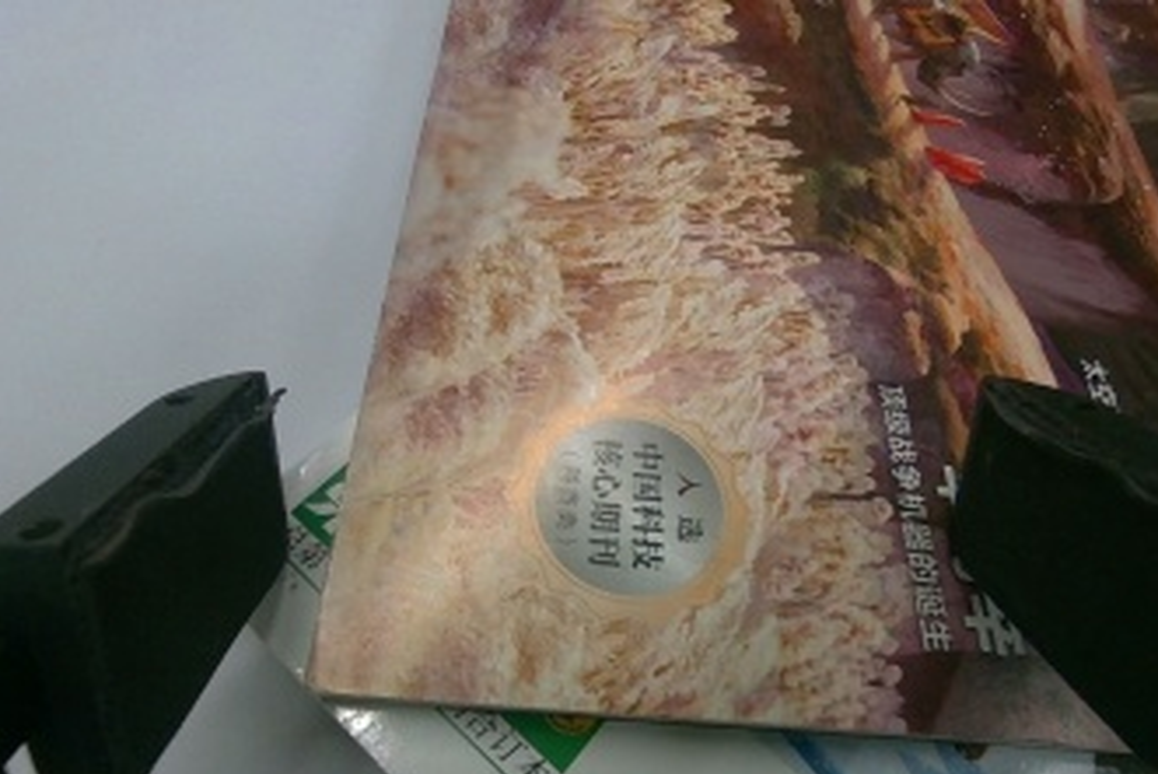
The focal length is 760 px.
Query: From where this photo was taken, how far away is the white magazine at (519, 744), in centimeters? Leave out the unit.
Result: 8.9
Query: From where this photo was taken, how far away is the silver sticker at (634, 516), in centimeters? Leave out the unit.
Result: 9.8
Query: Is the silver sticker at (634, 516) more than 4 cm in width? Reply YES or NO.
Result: NO
